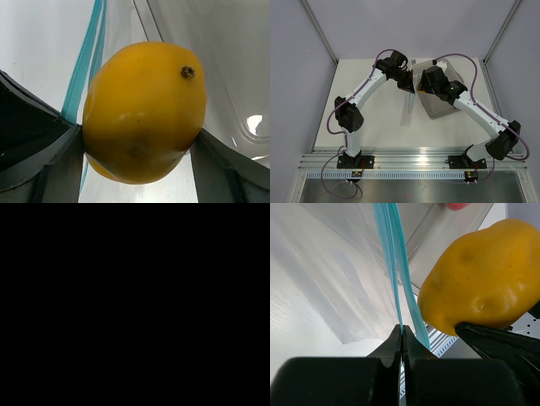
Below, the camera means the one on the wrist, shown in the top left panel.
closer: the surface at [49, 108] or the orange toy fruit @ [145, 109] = the orange toy fruit @ [145, 109]
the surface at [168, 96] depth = 109 mm
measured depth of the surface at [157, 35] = 308 mm
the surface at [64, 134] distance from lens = 130 mm
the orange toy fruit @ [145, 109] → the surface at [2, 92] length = 80 mm
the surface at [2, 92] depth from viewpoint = 140 mm
